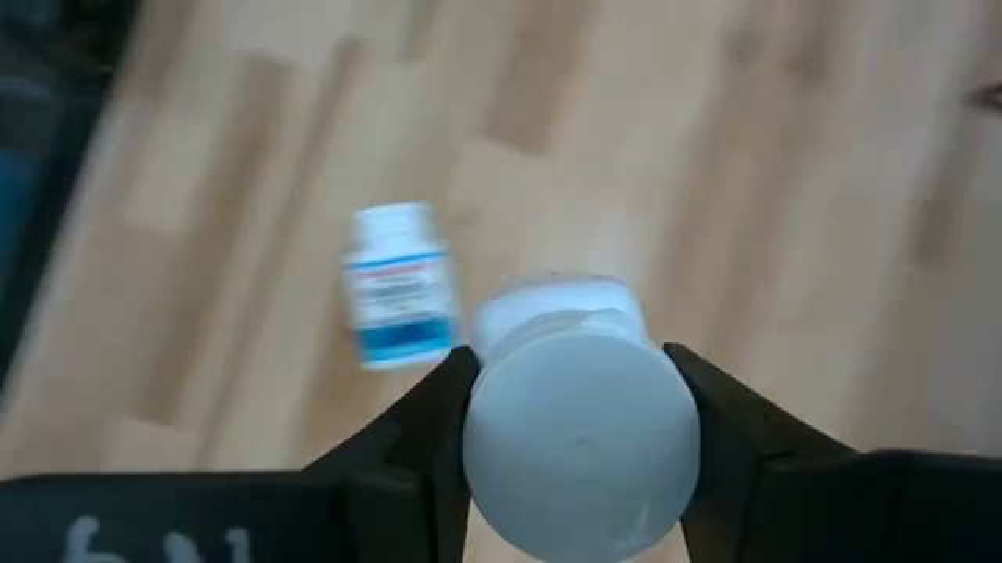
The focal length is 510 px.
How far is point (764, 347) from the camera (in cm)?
34.0
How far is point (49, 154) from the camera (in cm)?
25.8
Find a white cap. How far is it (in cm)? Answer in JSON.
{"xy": [398, 219], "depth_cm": 25.8}
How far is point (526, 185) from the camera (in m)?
0.307
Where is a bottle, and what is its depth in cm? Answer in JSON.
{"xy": [398, 276], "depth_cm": 25.7}
